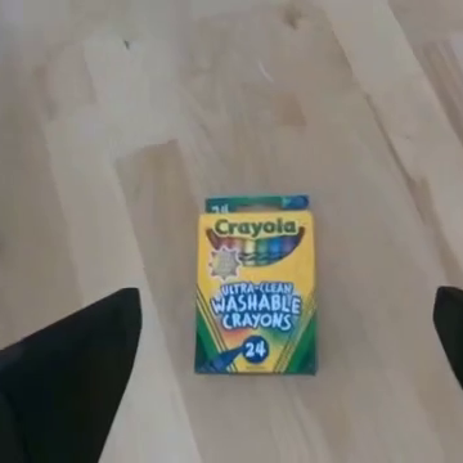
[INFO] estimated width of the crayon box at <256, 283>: 7.2cm
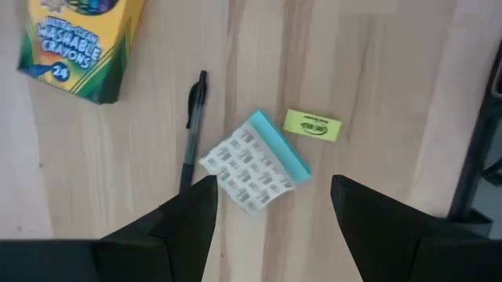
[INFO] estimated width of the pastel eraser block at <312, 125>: 2.0cm
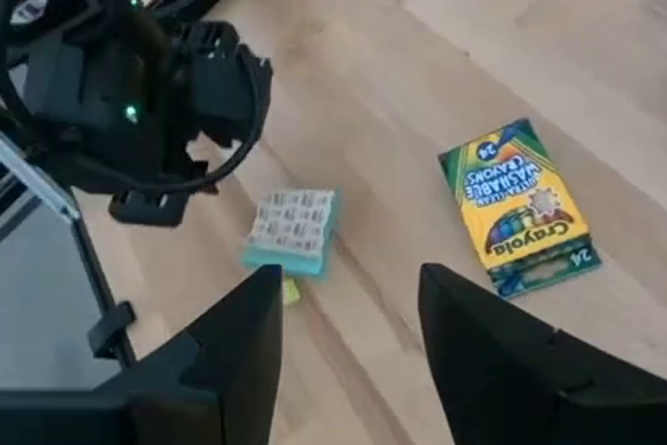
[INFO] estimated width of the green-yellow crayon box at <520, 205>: 7.2cm
